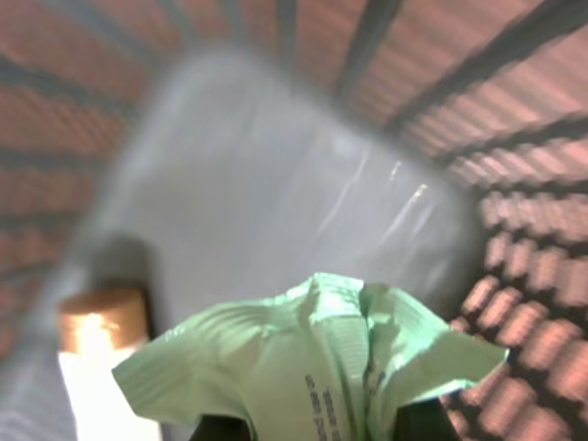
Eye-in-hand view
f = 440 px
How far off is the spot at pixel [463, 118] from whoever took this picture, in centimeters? It's about 17.1 cm away.
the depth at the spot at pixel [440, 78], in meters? 0.150 m.
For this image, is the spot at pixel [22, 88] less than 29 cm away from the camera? Yes
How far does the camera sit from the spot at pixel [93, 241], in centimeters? I'd estimate 28.6 cm.
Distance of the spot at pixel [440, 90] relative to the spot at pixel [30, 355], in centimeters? I'd say 30.2 cm.
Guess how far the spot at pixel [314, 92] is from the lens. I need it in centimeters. Close to 25.7 cm.
